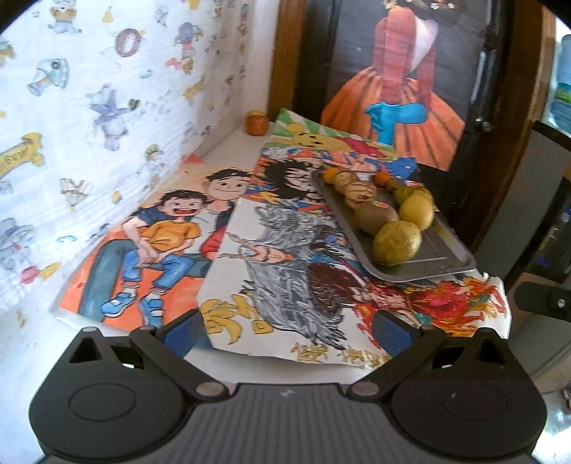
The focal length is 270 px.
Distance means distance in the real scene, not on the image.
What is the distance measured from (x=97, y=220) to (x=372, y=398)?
0.924ft

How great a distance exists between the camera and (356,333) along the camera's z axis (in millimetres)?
222

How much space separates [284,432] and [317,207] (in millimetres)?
380

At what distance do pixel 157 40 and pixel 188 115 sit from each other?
0.473 ft

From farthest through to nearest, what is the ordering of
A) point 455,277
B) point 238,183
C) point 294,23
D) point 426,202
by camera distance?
point 294,23 → point 238,183 → point 426,202 → point 455,277

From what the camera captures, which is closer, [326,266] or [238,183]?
[326,266]

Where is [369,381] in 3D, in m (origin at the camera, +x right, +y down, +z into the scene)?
(0.021, 0.035, 0.061)

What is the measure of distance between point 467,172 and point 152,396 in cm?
128.6

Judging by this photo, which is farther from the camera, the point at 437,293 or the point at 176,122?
the point at 176,122

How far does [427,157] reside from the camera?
96.0cm

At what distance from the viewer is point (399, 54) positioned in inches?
28.11

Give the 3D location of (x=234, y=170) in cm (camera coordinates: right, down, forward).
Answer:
(-10.2, -14.5, 47.9)

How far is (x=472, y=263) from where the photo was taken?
322mm

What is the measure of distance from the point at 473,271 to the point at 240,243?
33.9 cm

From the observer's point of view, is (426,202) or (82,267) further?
(426,202)

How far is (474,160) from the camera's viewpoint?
91.2 cm

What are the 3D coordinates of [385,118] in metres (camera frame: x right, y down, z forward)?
(0.376, -0.498, 0.889)

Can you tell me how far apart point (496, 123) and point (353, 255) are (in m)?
1.033

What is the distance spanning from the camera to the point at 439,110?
820mm

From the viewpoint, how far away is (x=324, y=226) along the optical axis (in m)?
0.367

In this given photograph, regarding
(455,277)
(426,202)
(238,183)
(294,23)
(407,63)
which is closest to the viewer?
(455,277)

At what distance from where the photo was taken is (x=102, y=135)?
196mm

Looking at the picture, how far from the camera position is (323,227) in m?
0.367
